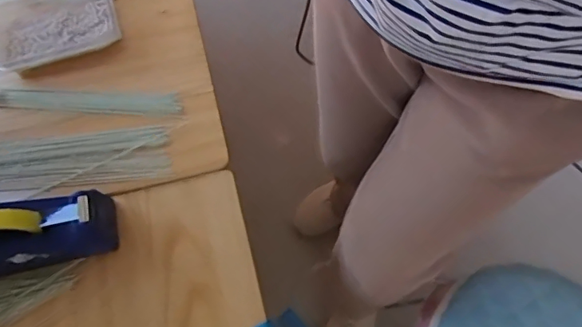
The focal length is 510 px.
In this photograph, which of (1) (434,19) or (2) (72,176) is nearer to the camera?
(1) (434,19)

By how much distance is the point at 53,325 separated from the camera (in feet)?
2.08

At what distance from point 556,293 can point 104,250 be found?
619mm

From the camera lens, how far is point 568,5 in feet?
0.91

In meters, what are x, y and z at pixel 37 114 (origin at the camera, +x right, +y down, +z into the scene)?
(-0.360, -0.070, 0.717)

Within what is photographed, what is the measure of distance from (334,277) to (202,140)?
579 millimetres

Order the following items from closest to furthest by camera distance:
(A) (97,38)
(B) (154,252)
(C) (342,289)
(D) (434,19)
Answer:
(D) (434,19), (B) (154,252), (A) (97,38), (C) (342,289)

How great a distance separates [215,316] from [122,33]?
43.2 centimetres

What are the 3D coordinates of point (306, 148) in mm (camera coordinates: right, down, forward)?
(39, -38, 1256)

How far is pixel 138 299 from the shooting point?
65.5 cm

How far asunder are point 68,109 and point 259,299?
1.246ft

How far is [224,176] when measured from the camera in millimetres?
702

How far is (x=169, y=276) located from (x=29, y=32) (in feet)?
1.36

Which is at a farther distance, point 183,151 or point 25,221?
point 183,151

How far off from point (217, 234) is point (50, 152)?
0.841 ft

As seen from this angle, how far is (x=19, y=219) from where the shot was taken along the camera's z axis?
1.908 ft

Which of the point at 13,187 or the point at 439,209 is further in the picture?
the point at 13,187

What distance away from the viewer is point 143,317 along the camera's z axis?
25.55 inches

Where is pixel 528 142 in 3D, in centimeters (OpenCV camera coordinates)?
(20.7, -1.9, 44.5)

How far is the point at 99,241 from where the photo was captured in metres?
0.64

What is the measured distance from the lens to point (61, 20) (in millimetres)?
745

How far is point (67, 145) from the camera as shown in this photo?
2.299 feet

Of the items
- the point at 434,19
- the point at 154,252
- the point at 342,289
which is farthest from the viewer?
the point at 342,289
